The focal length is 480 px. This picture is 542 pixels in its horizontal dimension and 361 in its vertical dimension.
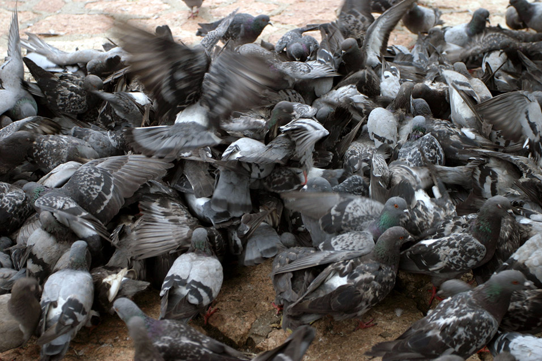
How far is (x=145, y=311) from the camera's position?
128 inches

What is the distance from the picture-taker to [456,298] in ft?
8.98

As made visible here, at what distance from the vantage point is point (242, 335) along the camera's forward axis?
3.09 metres

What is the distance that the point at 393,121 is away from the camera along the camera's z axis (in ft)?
14.3

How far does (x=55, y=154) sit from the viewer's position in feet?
13.8

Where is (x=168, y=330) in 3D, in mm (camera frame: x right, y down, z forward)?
(-573, 836, 2676)

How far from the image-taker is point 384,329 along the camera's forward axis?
9.82 ft

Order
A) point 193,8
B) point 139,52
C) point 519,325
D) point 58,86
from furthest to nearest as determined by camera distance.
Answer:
point 193,8, point 58,86, point 139,52, point 519,325

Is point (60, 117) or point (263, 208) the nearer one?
point (263, 208)

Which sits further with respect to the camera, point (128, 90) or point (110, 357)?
point (128, 90)

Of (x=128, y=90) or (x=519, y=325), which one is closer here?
(x=519, y=325)

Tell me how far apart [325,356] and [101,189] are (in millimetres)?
2094

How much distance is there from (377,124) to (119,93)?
2.49 m

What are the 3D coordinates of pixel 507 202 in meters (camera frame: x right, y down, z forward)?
(1.54, 0.14, 3.15)

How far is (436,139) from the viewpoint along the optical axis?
4207 millimetres

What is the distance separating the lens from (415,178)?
3.75 meters

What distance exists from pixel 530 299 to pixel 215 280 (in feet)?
6.19

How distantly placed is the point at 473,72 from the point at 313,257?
13.7 ft

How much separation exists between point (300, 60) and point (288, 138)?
202 centimetres

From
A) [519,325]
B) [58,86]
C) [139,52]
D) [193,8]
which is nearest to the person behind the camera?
[519,325]

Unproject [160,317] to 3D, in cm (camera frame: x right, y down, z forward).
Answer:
(-66, 82, 289)

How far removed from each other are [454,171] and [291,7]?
17.1 feet

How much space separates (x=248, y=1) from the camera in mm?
8180
